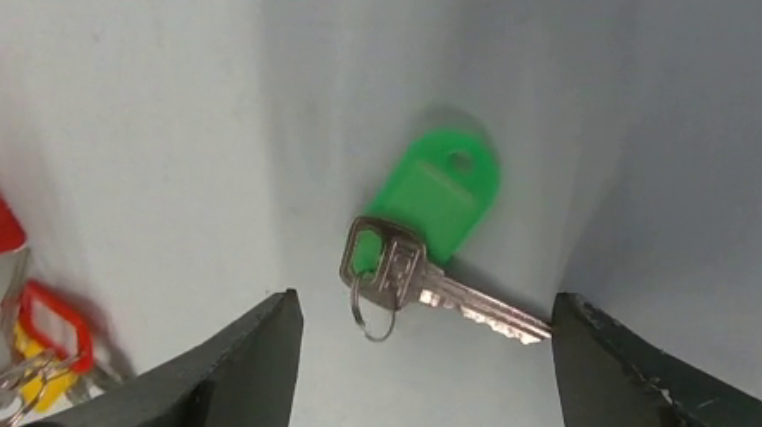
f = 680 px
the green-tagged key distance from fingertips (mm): 25
